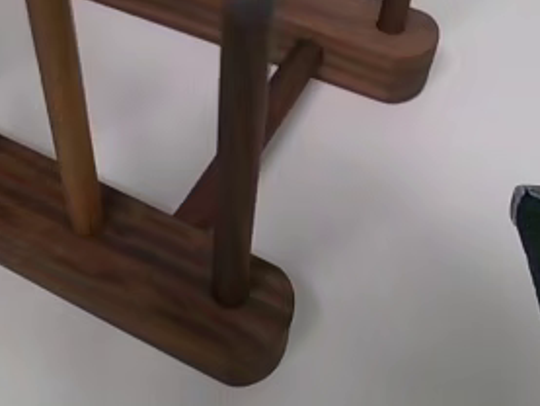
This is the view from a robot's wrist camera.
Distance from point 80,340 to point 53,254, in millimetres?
21 millimetres.
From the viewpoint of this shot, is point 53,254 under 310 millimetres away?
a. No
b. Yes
b
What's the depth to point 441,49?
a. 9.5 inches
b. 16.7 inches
a
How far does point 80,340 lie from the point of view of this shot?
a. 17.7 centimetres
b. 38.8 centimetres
a
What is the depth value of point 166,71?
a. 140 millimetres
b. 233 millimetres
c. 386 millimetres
b
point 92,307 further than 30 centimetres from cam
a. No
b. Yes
a
